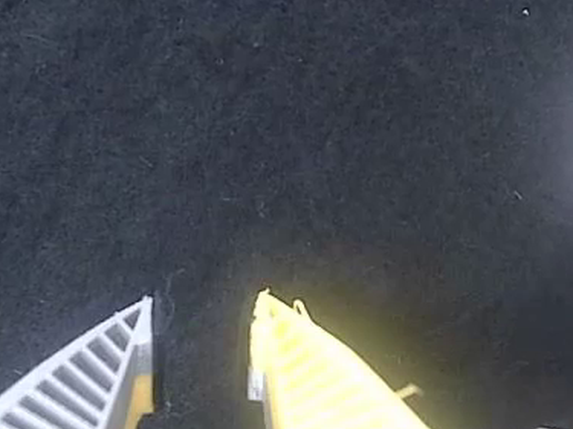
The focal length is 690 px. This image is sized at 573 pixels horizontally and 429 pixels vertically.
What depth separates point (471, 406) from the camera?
0.643 ft

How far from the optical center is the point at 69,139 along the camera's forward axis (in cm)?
19.0

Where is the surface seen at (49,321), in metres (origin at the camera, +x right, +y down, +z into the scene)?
(-0.063, 0.028, 0.180)

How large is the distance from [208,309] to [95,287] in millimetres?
31

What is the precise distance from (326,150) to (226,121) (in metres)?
0.030

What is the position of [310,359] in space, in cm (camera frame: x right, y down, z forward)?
(0.4, 2.4, 11.7)

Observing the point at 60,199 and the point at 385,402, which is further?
the point at 60,199

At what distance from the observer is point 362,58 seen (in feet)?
0.690

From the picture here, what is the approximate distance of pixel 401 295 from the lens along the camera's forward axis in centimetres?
19.9

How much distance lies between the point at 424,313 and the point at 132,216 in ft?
0.283

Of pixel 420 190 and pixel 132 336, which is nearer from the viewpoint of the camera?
pixel 132 336

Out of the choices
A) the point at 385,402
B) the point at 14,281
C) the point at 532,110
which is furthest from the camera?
the point at 532,110

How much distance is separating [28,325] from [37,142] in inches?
1.98

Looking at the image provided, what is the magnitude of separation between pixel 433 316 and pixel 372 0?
0.315 feet

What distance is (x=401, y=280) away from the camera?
19.9 cm

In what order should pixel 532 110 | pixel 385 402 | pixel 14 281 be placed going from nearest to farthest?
pixel 385 402, pixel 14 281, pixel 532 110

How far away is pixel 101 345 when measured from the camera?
0.121 meters

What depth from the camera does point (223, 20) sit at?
0.672 feet

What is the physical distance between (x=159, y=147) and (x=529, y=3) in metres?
0.123

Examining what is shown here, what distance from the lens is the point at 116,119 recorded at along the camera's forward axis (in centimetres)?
19.3

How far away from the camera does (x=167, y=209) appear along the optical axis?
0.191 metres

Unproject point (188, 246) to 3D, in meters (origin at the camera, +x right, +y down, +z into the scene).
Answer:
(-0.027, 0.009, 0.191)
